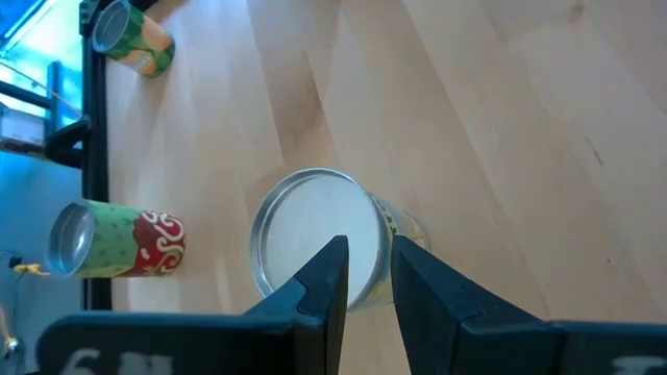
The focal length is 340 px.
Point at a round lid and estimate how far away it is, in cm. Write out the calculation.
Location: (73, 230)
Endpoints: (59, 273), (82, 205)
Size in the image = √((82 - 59)² + (273 - 205)²) = 72 px
Physical size ≈ 5.6 cm
Depth = focal length · physical size / size in the image = 340 · 5.6 / 72 = 26.4 cm
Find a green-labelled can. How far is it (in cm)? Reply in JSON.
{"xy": [130, 38], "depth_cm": 37.3}
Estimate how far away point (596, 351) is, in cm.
3.5
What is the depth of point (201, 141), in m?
0.35
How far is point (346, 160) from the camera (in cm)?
26.7
